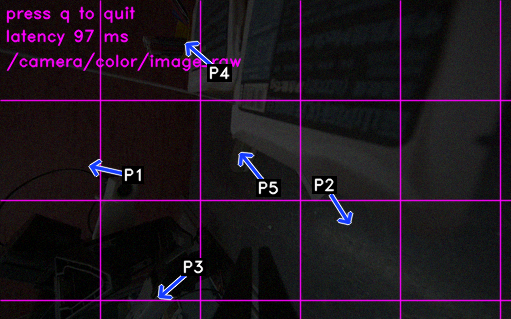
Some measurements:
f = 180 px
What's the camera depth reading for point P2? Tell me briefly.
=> 21.9 cm, roughly.
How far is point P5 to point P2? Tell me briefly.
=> Best guess: 19.8 cm.
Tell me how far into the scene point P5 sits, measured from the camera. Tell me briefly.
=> 33.8 cm.
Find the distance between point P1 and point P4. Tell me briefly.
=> Looks like 45.1 cm.
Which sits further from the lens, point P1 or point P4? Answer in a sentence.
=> It's point P1.
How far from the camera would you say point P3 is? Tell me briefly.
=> Approximately 34.1 cm.
